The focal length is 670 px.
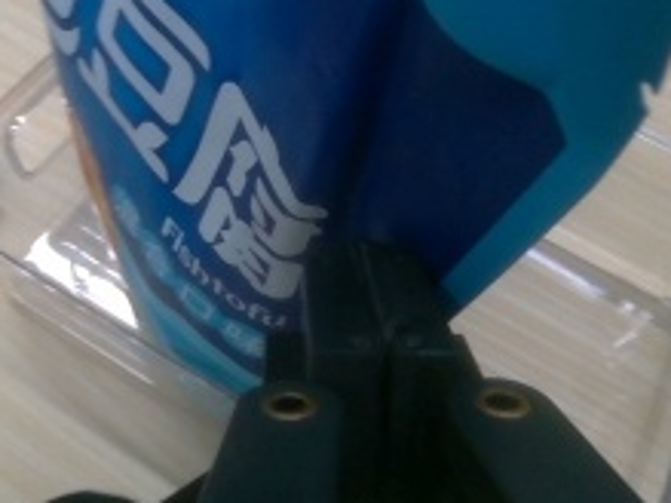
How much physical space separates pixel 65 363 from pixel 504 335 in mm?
179

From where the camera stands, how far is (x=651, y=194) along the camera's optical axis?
0.330 meters

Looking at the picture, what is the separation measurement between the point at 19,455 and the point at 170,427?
0.181 feet

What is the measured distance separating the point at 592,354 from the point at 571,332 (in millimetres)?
12

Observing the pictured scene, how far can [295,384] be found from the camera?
75 millimetres

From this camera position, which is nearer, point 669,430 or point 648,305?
point 669,430

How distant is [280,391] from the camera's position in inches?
2.90

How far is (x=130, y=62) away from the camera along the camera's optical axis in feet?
0.390

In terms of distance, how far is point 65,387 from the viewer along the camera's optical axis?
251 millimetres

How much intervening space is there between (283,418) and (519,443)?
2.4 centimetres

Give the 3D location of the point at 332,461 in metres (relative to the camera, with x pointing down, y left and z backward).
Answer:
(0.020, 0.000, -0.063)

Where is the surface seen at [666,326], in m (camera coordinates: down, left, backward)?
(0.033, -0.144, -0.300)

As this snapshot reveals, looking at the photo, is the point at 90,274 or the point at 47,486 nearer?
the point at 47,486

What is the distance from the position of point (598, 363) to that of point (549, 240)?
0.192ft

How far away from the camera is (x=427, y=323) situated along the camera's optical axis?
0.274ft

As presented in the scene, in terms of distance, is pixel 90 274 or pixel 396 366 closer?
pixel 396 366

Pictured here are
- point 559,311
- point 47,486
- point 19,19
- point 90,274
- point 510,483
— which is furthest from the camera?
point 19,19

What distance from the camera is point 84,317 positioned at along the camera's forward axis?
26.3cm

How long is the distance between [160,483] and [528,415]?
0.201 metres

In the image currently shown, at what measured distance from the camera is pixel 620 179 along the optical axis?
331mm

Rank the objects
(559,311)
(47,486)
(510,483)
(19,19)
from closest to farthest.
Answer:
(510,483) < (47,486) < (559,311) < (19,19)

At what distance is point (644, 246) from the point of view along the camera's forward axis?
316 millimetres

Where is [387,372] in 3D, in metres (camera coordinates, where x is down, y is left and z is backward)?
(0.014, -0.006, -0.080)
